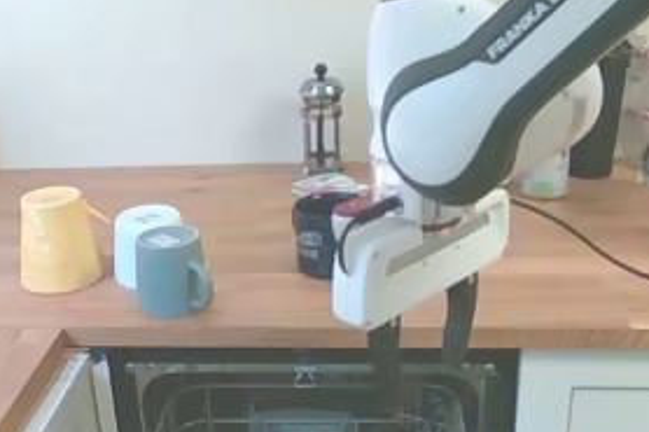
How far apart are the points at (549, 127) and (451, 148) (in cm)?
8.1
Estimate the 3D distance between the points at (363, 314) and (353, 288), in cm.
2.2
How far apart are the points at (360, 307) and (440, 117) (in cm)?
19.4
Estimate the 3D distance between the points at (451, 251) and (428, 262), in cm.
3.2
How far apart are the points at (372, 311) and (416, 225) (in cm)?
8.0
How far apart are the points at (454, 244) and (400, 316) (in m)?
0.080
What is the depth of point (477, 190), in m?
0.610
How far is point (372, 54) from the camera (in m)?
0.726
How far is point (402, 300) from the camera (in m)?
0.768
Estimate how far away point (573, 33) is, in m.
0.537
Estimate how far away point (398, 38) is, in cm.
70.0
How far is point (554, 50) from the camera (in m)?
0.546
